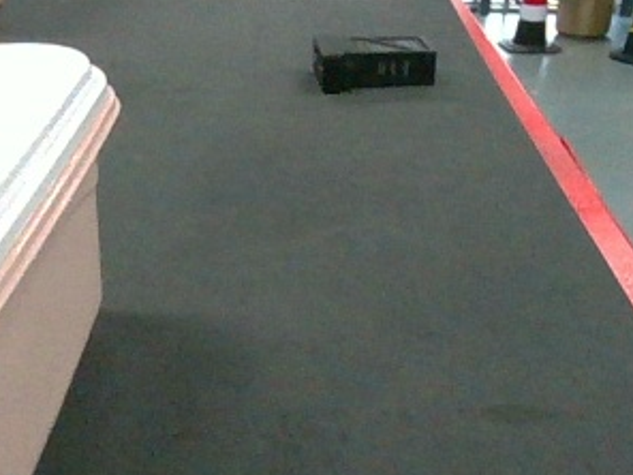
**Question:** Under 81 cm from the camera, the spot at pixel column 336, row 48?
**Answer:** Nope

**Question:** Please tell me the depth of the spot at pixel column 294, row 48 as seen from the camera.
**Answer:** Around 121.3 cm.

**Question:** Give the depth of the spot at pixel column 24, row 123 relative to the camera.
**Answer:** 38.7 cm from the camera.

